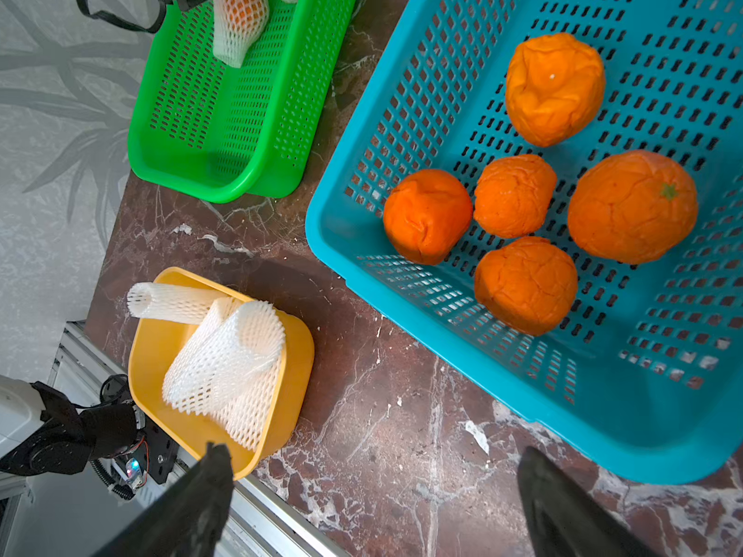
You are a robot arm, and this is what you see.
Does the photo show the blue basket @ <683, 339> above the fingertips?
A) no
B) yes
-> B
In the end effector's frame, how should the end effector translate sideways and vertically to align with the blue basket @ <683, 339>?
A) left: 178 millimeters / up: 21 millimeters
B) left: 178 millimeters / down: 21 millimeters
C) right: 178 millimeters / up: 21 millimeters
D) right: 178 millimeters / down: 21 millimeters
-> D
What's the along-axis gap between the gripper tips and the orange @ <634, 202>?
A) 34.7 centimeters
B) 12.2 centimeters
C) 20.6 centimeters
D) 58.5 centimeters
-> B
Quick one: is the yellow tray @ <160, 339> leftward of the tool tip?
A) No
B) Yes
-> B
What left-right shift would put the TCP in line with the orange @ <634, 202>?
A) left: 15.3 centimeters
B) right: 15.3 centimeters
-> B
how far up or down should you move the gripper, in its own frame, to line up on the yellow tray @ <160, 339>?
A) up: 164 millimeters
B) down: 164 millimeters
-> B
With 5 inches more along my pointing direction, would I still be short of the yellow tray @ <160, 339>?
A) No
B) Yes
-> B
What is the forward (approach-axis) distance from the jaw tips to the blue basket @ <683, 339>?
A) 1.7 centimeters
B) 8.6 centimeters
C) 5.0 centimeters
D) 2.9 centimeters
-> B
